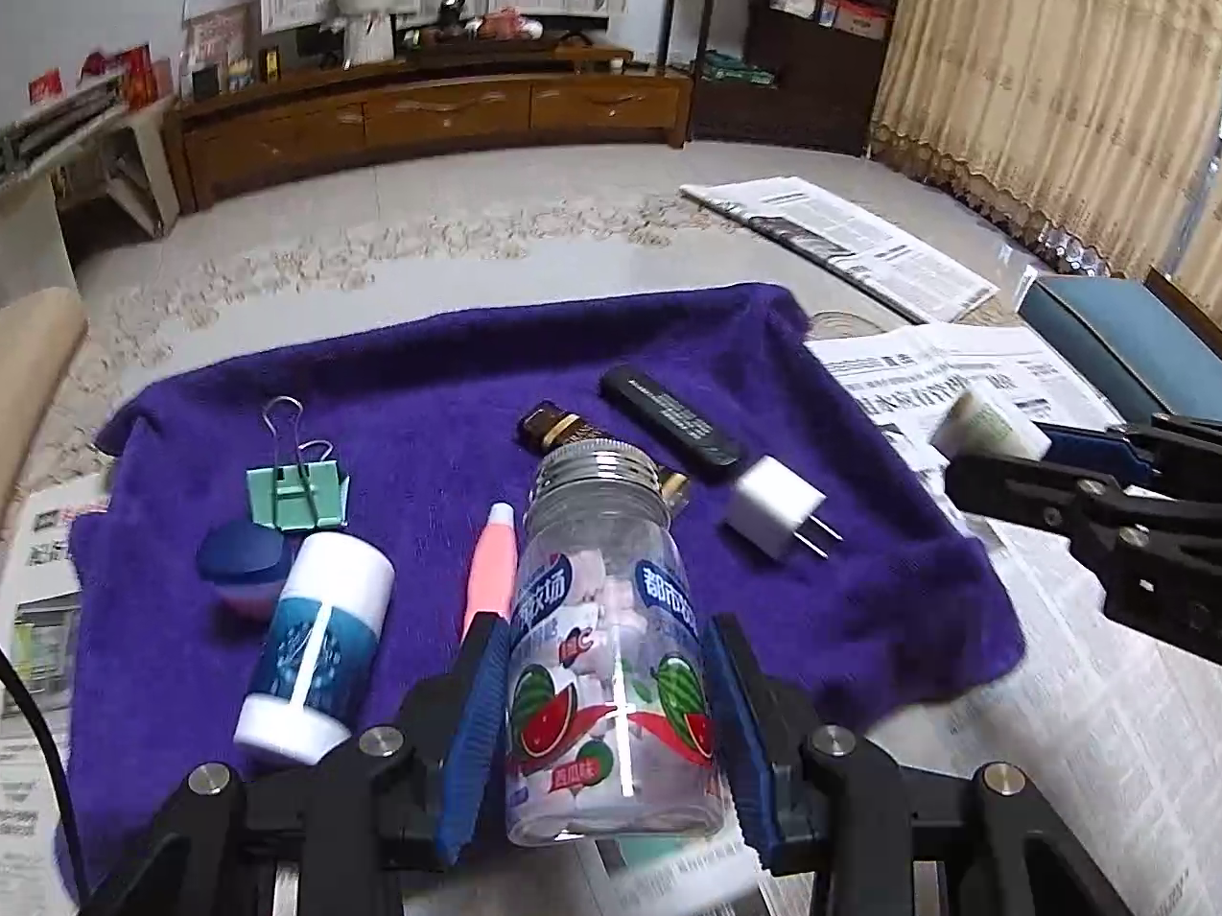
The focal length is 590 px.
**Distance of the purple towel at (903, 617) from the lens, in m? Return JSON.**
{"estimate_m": 0.190}

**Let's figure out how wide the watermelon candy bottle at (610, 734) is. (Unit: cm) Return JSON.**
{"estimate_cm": 3.3}

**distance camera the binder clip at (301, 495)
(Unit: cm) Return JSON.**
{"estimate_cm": 21.6}

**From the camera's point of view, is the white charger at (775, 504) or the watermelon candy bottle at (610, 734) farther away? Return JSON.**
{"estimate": "white charger"}

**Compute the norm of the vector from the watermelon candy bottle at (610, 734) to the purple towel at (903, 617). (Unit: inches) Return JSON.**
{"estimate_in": 6.0}

